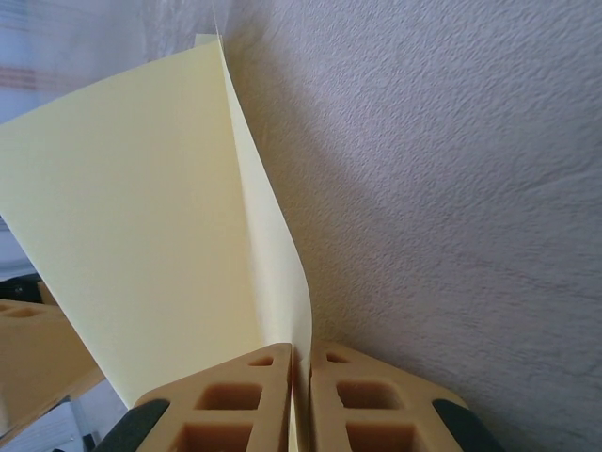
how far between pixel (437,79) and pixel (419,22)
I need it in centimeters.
approximately 1.1 centimeters
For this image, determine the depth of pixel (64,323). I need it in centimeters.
approximately 12.6 centimeters
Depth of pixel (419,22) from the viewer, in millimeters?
approximately 67 millimeters
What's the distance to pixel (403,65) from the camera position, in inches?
approximately 2.8 inches
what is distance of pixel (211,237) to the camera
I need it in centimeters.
approximately 12.3 centimeters
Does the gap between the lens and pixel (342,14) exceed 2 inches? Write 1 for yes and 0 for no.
1
